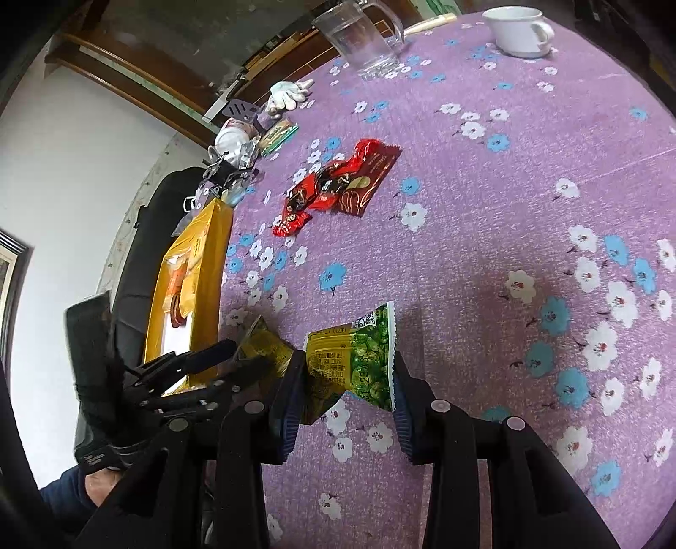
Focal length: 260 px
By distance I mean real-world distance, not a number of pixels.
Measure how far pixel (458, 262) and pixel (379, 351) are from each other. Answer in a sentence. My estimate is 8.8 centimetres.
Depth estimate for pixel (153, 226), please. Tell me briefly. 113.4 centimetres, roughly.
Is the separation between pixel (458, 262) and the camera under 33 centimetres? yes
